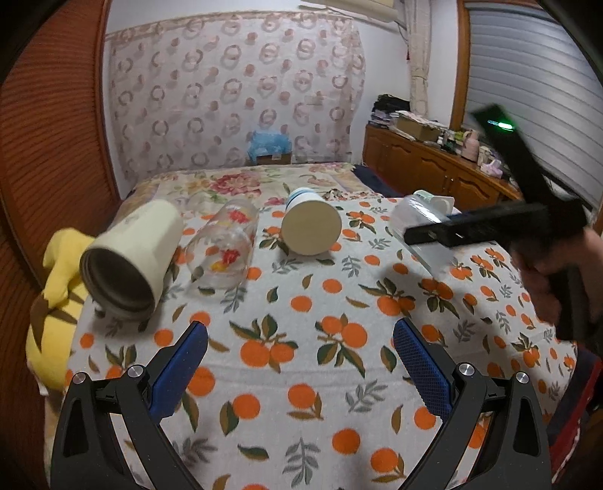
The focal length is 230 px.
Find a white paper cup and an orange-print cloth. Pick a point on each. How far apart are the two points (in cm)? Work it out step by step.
White paper cup: pixel (311, 227), depth: about 26.4 cm
Orange-print cloth: pixel (300, 393), depth: about 15.5 cm
Gap in the image plane: about 13.9 cm
Depth gap = 26.4 - 15.5 = 10.9 cm
Straight-line distance = sqrt(gap in the image plane^2 + depth gap^2) = sqrt(13.9^2 + 10.9^2) = 17.7 cm
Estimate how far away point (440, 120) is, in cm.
157.3
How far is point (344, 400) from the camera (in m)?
0.151
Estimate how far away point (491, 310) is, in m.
0.219
